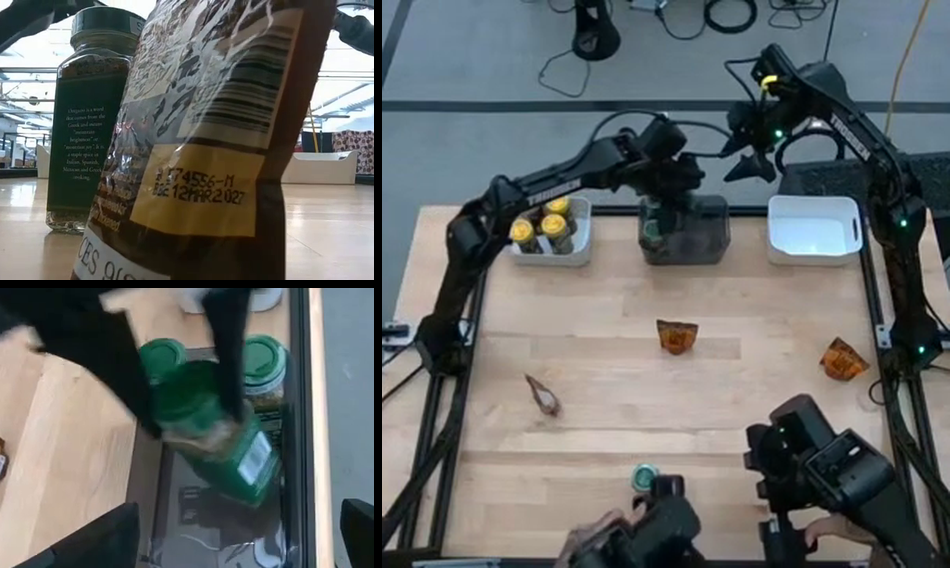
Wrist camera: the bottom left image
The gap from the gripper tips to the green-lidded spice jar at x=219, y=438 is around 0.09 m.
